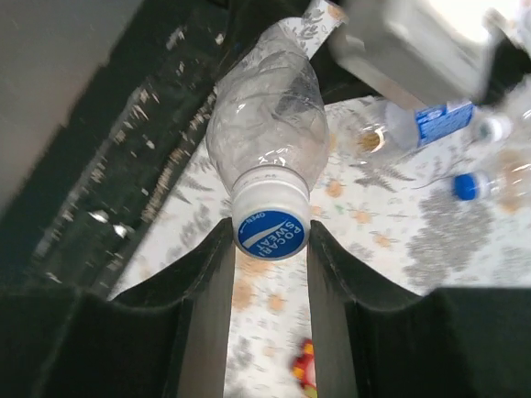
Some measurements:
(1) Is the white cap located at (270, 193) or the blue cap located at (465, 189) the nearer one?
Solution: The white cap is nearer the lens.
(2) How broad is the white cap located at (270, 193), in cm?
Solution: My estimate is 2.9 cm.
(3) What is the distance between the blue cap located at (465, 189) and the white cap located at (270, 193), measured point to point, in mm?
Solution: Estimated: 334 mm.
